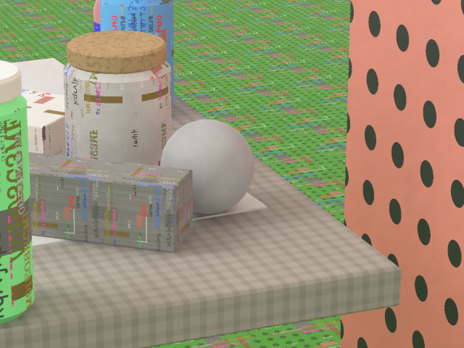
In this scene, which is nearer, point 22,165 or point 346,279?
point 22,165

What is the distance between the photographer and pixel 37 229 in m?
1.093

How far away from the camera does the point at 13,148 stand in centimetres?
93.1

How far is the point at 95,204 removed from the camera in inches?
42.27

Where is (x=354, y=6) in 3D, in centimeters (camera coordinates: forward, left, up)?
(158.3, -12.1, 16.5)

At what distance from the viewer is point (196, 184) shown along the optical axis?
3.617 feet

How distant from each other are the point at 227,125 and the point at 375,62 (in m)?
0.458

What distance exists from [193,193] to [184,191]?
0.030 meters

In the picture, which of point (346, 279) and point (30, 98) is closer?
point (346, 279)

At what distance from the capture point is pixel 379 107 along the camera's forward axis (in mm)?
1558

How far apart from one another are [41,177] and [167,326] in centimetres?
15.1

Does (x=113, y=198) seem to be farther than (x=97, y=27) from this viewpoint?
No

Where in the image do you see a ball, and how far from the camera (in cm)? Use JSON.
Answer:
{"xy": [212, 163], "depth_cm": 109.9}

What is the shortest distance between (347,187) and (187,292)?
0.657 meters

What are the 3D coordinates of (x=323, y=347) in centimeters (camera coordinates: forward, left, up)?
(264.0, -15.1, -28.6)

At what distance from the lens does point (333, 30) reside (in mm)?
4626

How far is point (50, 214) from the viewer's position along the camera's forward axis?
108.6cm

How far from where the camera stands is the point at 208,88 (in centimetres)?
406.0
